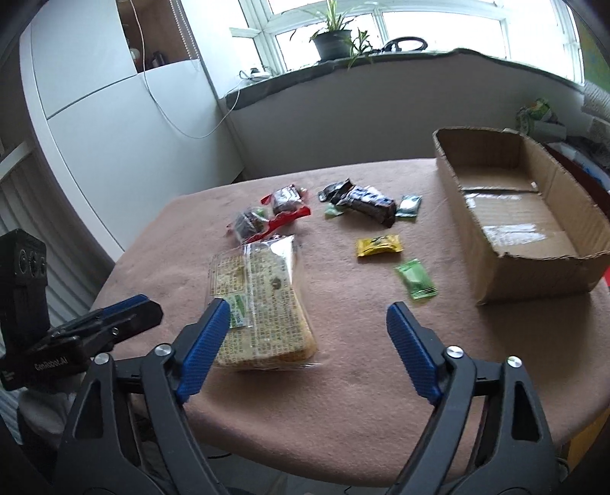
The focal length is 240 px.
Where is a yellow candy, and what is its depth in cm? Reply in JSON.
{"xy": [388, 243], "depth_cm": 22.9}
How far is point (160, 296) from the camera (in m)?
0.276
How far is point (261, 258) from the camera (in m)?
0.200
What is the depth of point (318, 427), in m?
0.127
